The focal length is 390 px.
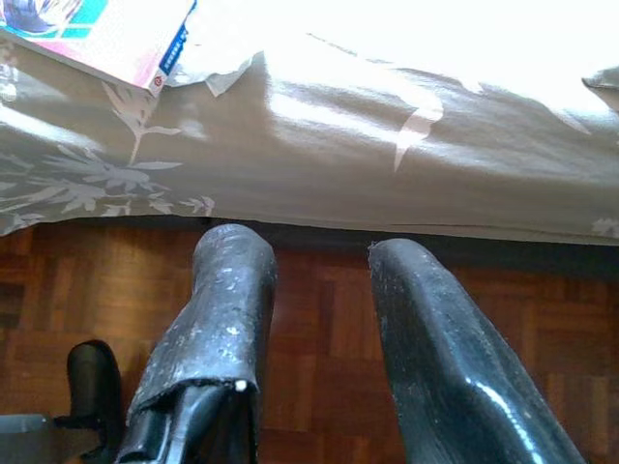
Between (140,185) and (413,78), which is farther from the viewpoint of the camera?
(140,185)

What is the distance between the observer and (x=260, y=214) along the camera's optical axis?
40.7 cm

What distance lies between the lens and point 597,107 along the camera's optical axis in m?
0.282

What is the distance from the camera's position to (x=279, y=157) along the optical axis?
0.307 meters

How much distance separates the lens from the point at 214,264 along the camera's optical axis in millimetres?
75

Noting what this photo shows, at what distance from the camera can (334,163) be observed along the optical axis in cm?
30.7

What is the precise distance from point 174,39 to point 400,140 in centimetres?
17.8

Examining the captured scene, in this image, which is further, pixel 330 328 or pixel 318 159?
pixel 330 328

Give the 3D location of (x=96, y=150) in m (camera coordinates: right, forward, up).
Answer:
(-0.168, 0.309, 0.063)

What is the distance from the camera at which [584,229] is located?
0.377 m

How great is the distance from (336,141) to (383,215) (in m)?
0.107

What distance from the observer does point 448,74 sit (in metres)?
0.279

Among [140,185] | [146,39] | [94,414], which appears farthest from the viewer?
[94,414]

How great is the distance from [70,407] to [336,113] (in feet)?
2.319

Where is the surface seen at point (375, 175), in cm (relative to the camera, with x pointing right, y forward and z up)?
(5.5, 31.4, 4.3)

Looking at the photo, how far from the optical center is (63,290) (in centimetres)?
69.6

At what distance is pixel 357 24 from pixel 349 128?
0.074 m

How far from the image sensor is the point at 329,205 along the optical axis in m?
0.365

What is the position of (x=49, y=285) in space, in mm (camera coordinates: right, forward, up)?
(-461, 697, -101)

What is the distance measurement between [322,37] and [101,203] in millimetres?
308

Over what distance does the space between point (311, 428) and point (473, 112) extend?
1.966 feet

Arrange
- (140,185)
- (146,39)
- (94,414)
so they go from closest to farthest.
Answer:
(146,39), (140,185), (94,414)

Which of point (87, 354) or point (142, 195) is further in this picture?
point (87, 354)
